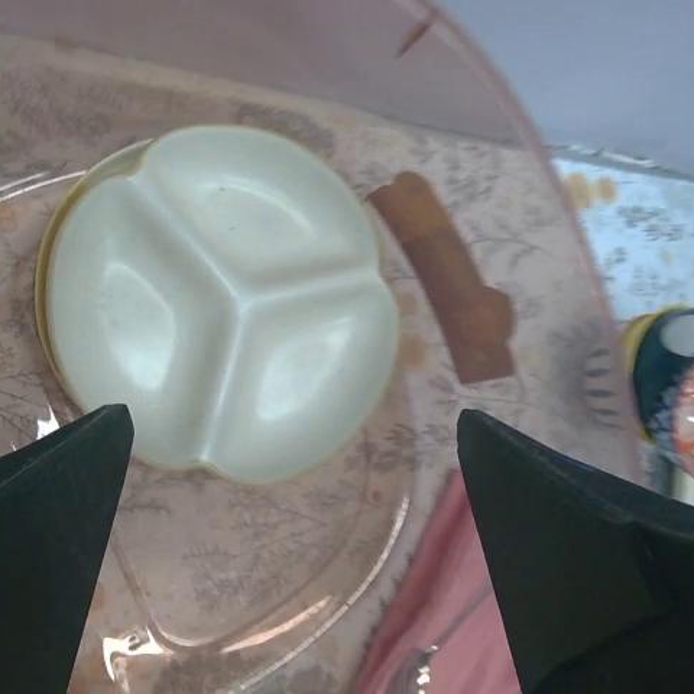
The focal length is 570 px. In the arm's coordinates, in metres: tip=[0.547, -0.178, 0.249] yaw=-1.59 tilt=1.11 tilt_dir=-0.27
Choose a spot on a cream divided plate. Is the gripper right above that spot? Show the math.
Cream divided plate: at (220, 302)
Spot straight below the gripper: (148, 434)
Gap right in the image ~ 0.035 m
Gap up in the image ~ 0.075 m
Image right, in the arm's axes = (cos(yaw), sin(yaw)) = (cos(-1.59), sin(-1.59)) = (-0.019, -1.000)
Image up, in the arm's axes = (-sin(yaw), cos(yaw)) = (1.000, -0.019)
Move = gap right * image right + gap up * image up = 0.035 * (-0.019, -1.000) + 0.075 * (1.000, -0.019) = (0.074, -0.036) m
New position = tip + move = (0.547, -0.178) + (0.074, -0.036) = (0.621, -0.214) m
Distance to move = sqrt(0.074**2 + (-0.036)**2) = 0.082 m
Lined up (within 0.02 m)? 0.082 >= 0.02, so no
